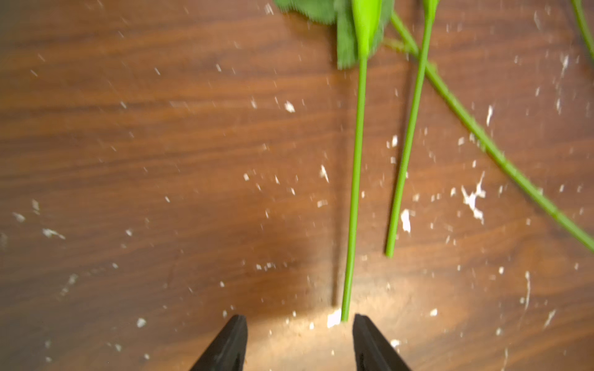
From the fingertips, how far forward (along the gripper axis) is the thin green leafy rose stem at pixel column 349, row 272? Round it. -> About 4 cm.
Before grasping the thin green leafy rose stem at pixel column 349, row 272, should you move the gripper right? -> Yes.
